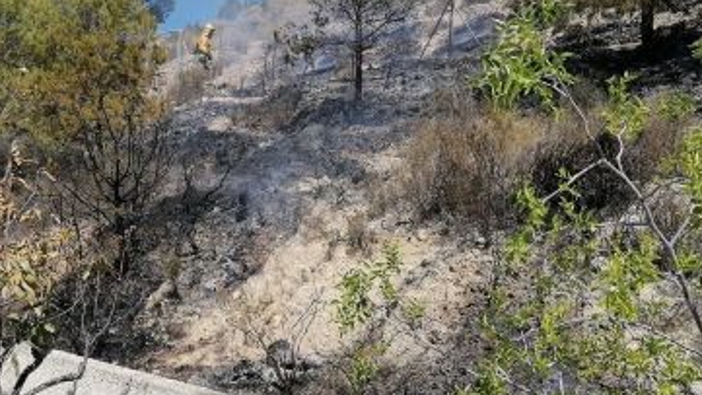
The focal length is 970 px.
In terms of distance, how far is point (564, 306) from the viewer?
10.1 feet

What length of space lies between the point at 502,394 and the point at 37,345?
5799 mm

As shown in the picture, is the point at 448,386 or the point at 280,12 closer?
the point at 448,386

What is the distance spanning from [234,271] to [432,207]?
2.51 meters

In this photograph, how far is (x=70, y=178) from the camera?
14445mm

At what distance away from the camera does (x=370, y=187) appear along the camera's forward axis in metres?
12.0

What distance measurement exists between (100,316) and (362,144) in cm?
539

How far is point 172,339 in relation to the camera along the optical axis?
1055cm

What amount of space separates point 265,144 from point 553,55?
12791 mm

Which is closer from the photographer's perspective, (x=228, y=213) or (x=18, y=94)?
(x=228, y=213)

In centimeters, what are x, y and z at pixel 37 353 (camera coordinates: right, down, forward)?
(-241, 120, 742)

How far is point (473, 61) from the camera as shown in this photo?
17.3 metres

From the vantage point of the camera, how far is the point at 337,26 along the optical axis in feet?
87.5

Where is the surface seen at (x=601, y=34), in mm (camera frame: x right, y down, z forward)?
(4477, -2916, 17312)

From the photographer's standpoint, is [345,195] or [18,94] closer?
[345,195]

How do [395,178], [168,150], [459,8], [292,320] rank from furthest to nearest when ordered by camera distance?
[459,8] → [168,150] → [395,178] → [292,320]

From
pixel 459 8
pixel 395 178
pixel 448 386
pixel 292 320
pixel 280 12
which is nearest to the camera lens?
pixel 448 386

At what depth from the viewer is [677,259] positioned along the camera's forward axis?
108 inches

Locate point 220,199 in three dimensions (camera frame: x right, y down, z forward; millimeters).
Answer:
(-1808, 27, 13403)

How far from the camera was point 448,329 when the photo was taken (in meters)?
8.50

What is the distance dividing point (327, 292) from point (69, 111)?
5.18 meters

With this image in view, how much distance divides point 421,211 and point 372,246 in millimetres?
679

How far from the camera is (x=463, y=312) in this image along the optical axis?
8668 mm
